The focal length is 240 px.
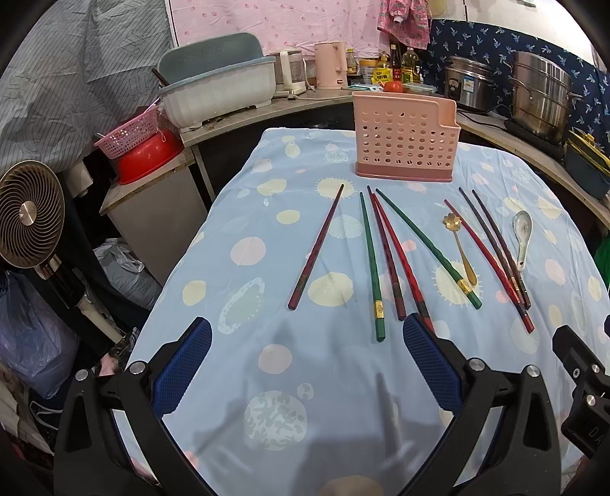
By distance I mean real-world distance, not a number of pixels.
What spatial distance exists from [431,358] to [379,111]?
0.351 metres

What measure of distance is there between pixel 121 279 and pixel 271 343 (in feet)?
2.572

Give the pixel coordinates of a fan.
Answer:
(29, 214)

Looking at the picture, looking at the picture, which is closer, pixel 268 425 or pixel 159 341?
pixel 268 425

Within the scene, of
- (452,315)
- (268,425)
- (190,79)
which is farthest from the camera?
(190,79)

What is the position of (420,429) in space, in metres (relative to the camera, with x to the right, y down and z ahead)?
(0.090, 0.141, 0.125)

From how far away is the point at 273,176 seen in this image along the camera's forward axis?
0.420 m

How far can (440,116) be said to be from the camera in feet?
1.075

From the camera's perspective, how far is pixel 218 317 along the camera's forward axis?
222mm

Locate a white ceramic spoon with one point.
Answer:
[521, 237]

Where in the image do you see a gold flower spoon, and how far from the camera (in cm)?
[459, 248], 25.4 cm

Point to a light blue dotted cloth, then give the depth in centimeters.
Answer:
(267, 382), 17.1 centimeters

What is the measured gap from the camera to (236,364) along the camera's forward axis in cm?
18.4

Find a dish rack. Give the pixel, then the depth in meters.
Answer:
[217,88], 0.574 meters

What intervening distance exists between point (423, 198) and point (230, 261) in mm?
299

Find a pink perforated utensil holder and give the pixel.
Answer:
[405, 139]

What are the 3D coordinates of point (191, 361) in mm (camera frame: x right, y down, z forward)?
(-50, 50, 86)

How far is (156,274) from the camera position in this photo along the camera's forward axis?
2.570 feet

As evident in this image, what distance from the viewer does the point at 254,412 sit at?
5.97 inches

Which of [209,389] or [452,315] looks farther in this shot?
[452,315]

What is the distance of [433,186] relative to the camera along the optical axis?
1.161 ft

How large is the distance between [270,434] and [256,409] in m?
0.024

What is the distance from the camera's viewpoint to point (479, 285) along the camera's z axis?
0.211 meters
